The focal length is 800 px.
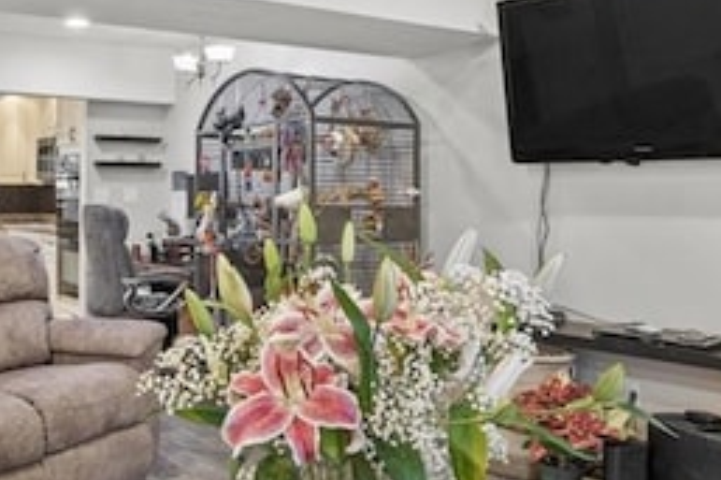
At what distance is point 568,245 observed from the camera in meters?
4.39

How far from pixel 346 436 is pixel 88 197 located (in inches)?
266

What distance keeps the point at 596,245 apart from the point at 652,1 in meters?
1.22

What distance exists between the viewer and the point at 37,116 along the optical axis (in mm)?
8795

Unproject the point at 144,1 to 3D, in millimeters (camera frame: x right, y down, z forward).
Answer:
(-949, -1050, 3362)

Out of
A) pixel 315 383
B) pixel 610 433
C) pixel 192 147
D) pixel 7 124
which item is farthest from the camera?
pixel 7 124

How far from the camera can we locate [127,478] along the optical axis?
318 cm

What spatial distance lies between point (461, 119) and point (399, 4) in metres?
1.02

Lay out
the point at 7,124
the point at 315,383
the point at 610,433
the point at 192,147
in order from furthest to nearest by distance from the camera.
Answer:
the point at 7,124, the point at 192,147, the point at 610,433, the point at 315,383

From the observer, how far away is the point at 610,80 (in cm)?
381

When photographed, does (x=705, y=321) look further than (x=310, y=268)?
Yes

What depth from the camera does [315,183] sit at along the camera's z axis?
4565 mm

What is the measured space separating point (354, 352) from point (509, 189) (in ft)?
11.9

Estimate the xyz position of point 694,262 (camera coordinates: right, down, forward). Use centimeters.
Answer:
(139, 9, 397)

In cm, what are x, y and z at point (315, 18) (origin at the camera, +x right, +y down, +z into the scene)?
(-23, -105, 382)

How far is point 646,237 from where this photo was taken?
4.11 m

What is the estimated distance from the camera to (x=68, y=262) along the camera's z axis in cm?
794

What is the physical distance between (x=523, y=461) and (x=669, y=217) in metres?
1.28

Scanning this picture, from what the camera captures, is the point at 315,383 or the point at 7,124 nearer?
the point at 315,383

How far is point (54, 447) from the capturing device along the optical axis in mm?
2785

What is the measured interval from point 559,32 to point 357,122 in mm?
1208

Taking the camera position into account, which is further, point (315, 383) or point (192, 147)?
point (192, 147)

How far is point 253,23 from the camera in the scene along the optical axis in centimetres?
389
